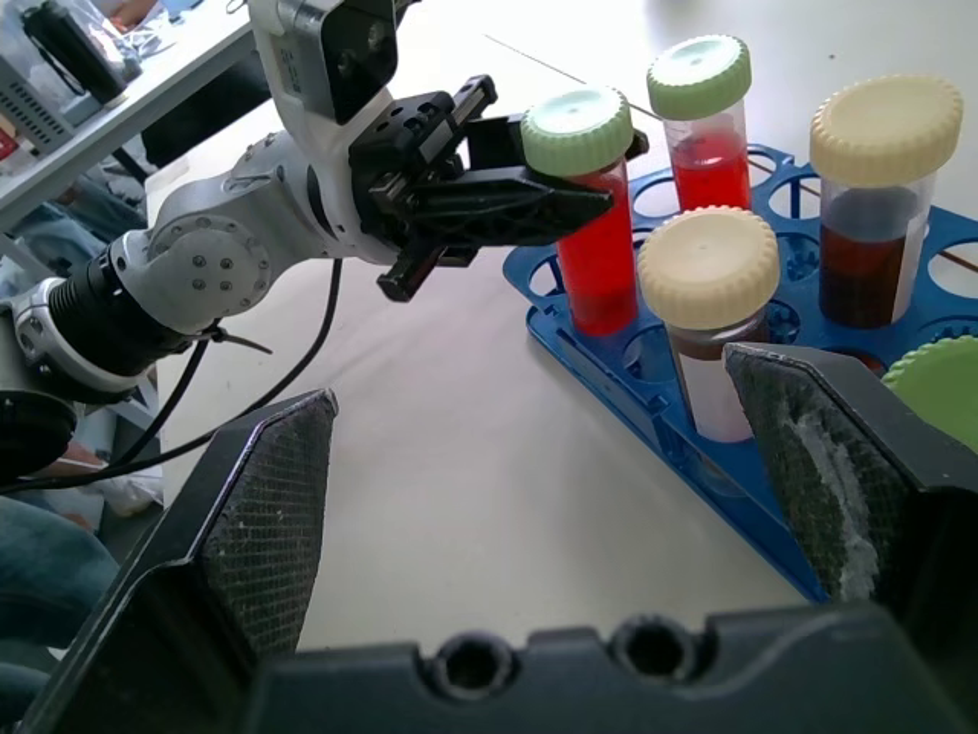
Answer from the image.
**Is a rightward sweep from the image centre the one that risks meeting the green cap located at (697,80)?**
Yes.

**Someone sees this photo directly on a screen. Which half, left or right, should they look at to find the green cap located at (697,80)?**
Right.

**Once the picture is rotated 180 degrees, which would have the larger top-origin y pixel value, the green cap located at (697,80) or the red tube?**
The green cap.

